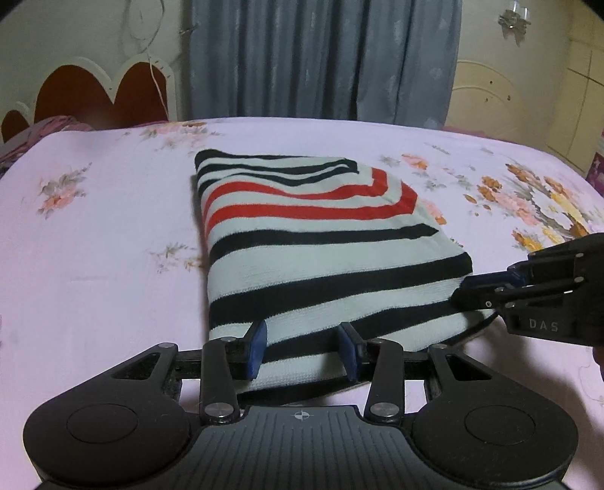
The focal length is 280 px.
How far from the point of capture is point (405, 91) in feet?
4.513

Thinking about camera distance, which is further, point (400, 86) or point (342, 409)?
point (400, 86)

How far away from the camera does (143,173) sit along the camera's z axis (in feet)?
1.134

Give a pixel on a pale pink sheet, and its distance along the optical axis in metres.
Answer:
(113, 264), 0.222 metres

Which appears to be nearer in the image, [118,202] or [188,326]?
[188,326]

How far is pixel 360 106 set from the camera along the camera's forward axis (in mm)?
1422

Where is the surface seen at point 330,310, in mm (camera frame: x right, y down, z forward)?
(17, 31, 170)

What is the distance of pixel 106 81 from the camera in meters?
1.088

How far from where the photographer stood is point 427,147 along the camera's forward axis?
0.548 meters

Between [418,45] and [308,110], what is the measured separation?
2.658ft

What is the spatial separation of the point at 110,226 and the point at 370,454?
0.320 metres

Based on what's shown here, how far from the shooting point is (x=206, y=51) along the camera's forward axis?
1.156 metres

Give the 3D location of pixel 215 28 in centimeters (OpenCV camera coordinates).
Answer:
(-46.7, -123.9, 107.7)

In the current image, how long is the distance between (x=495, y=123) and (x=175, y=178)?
2.495 metres

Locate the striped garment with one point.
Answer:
(321, 241)

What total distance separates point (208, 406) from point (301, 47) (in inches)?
66.23

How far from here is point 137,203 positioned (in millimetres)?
294

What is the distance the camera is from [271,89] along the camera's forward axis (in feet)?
4.530
